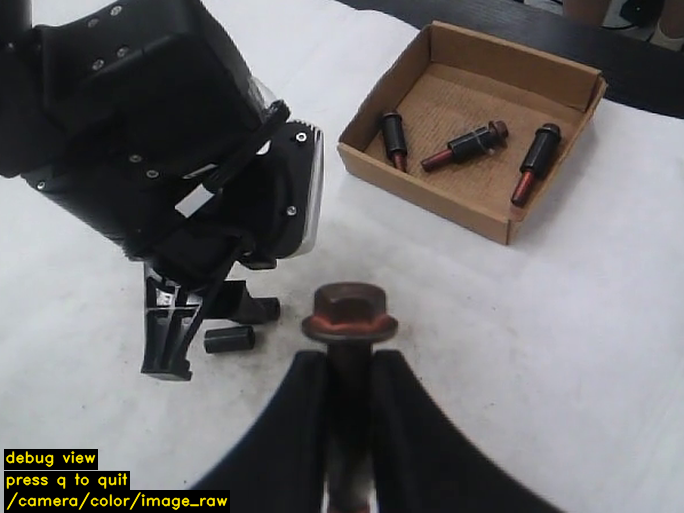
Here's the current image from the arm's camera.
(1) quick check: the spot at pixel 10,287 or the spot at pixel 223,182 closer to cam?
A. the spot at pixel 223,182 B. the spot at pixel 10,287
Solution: A. the spot at pixel 223,182
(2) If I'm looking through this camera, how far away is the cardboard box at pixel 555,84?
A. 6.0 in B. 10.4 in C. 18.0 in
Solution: C. 18.0 in
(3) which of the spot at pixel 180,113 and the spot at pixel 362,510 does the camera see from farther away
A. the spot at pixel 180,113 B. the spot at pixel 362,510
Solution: A. the spot at pixel 180,113
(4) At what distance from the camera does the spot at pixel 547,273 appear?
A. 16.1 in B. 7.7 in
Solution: A. 16.1 in
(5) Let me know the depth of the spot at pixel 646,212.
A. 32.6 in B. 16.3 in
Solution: B. 16.3 in
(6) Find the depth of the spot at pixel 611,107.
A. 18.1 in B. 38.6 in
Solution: A. 18.1 in
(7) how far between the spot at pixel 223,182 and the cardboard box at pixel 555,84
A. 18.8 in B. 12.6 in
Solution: B. 12.6 in
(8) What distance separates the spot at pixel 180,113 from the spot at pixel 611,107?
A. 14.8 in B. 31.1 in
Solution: A. 14.8 in
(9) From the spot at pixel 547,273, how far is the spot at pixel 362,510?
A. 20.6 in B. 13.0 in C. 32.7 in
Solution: B. 13.0 in
